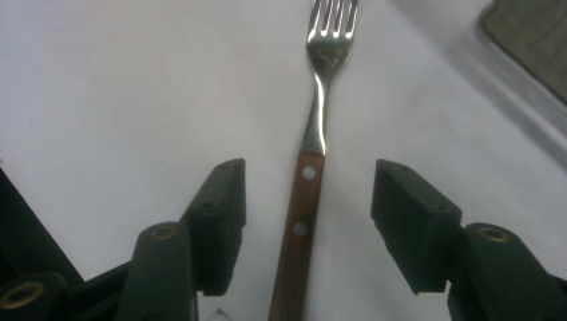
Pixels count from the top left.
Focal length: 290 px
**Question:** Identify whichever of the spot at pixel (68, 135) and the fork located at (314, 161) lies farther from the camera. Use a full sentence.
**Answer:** Measured from the camera, the farther of the spot at pixel (68, 135) and the fork located at (314, 161) is the spot at pixel (68, 135).

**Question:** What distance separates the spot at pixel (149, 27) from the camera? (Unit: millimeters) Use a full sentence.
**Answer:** The estimated depth of the spot at pixel (149, 27) from the camera is 166 mm.

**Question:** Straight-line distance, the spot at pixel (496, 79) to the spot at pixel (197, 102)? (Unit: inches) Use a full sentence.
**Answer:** The direct distance between the spot at pixel (496, 79) and the spot at pixel (197, 102) works out to 6.1 in.

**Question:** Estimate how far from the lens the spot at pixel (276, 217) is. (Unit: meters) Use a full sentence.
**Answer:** In camera coordinates, the spot at pixel (276, 217) has a depth of 0.148 m.

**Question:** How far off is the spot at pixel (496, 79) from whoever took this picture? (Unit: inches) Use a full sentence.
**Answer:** From the lens, the spot at pixel (496, 79) is about 5.8 in away.

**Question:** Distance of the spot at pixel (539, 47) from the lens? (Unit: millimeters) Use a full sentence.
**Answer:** Seen from the camera, the spot at pixel (539, 47) lies at a depth of 133 mm.

